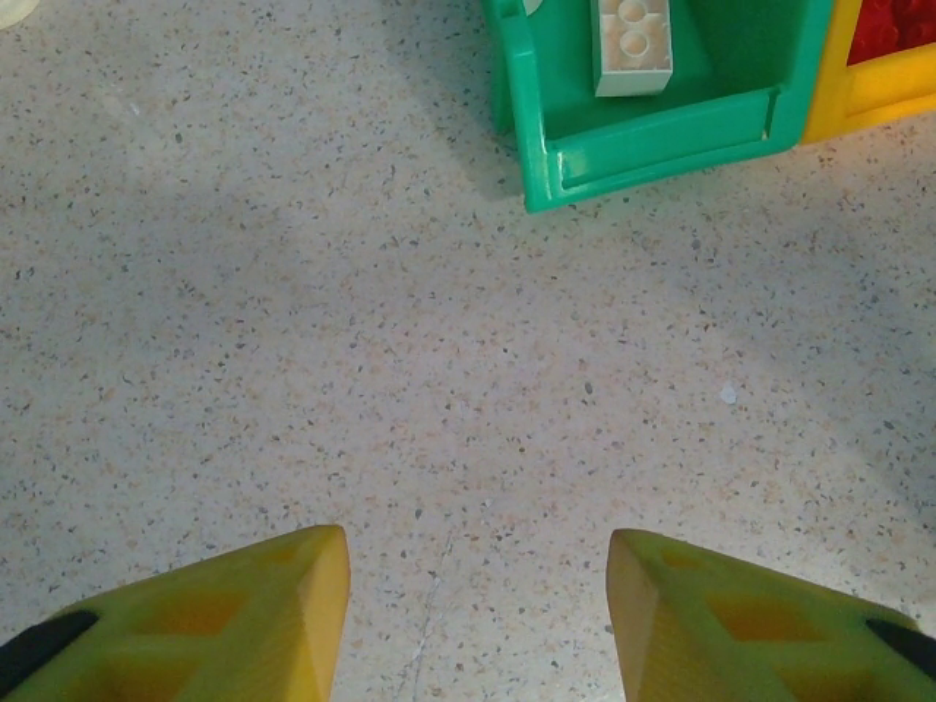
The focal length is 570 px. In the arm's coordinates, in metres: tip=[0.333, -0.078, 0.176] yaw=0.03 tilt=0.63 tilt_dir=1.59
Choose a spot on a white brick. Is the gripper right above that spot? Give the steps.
White brick: at (632, 44)
Spot straight below the gripper: (474, 485)
Offset right in the image ≈ 0.070 m
Offset up in the image ≈ 0.196 m
Image right, in the arm's axes = (cos(yaw), sin(yaw)) = (cos(0.03), sin(0.03)) = (1.000, 0.030)
Image up, in the arm's axes = (-sin(yaw), cos(yaw)) = (-0.030, 1.000)
Move = offset right × image right + offset up × image up = 0.070 × (1.000, 0.030) + 0.196 × (-0.030, 1.000) = (0.064, 0.198) m
New position = tip + move = (0.333, -0.078) + (0.064, 0.198) = (0.397, 0.120) m
Distance to move = √(0.064² + 0.198²) = 0.208 m
Lined up (within 0.02 m)? 0.208 ≥ 0.02, so no
